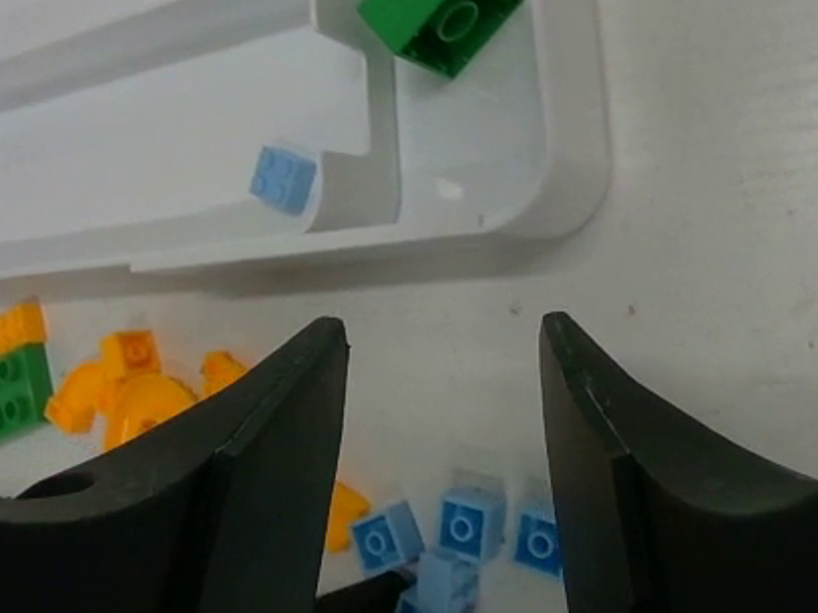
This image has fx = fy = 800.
If the orange curved lego near 151,398 and the blue lego near 473,513 are sorted by x with reverse=True, which ends up last, the orange curved lego near 151,398 or the blue lego near 473,513? -> the orange curved lego
Explaining to a person looking back at the camera: is the blue brick near 286,173 on their left or right relative to the orange curved lego near 151,398? -> left
If a tool sweeps the blue brick near 286,173 leftward in the camera image, does the blue brick near 286,173 get closer to the blue lego near 473,513? -> no
A scan reads the image's pixels row by row starting from the bottom. Which does it reach first, the blue lego near 473,513 or the blue brick near 286,173? -> the blue lego
